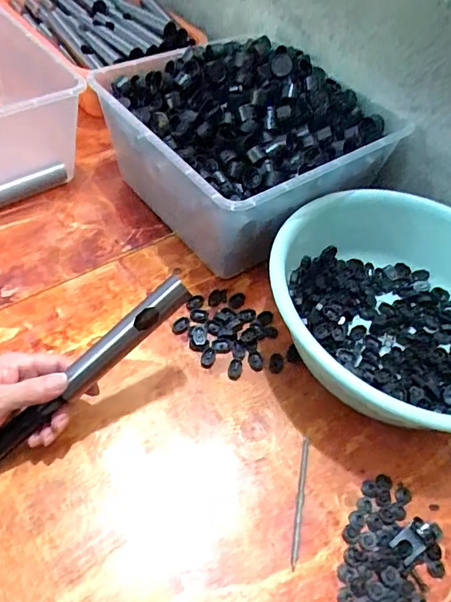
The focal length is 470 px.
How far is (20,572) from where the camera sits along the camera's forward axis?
370 mm

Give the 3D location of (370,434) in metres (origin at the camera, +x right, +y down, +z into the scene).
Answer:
(0.146, 0.135, 0.474)

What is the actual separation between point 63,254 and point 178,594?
0.39m

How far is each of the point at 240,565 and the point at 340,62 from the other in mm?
582

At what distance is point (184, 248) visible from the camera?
60.4cm

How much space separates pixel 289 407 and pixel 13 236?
15.38 inches

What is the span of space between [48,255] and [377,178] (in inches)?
16.68

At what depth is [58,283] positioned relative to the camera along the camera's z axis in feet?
1.81

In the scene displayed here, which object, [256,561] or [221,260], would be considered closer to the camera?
[256,561]

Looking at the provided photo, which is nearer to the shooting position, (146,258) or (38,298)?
(38,298)

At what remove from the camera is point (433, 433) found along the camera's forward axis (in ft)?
1.56

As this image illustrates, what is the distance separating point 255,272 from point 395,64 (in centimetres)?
29.5

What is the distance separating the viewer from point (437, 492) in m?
0.44

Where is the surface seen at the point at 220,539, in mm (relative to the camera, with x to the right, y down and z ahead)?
(-4, 204, 402)

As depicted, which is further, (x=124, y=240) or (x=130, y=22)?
(x=130, y=22)

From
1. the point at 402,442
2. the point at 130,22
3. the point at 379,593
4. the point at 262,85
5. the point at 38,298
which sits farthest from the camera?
the point at 130,22

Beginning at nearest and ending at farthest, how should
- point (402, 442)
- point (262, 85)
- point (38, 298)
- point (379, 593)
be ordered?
point (379, 593) → point (402, 442) → point (38, 298) → point (262, 85)

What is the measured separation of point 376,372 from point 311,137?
0.29m

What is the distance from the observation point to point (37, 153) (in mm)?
630

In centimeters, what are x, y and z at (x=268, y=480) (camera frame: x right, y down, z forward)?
(4.0, 16.6, 43.5)

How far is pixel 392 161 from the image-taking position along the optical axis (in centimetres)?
59.8

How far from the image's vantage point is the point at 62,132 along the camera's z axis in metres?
0.57

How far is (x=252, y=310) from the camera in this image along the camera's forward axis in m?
0.55
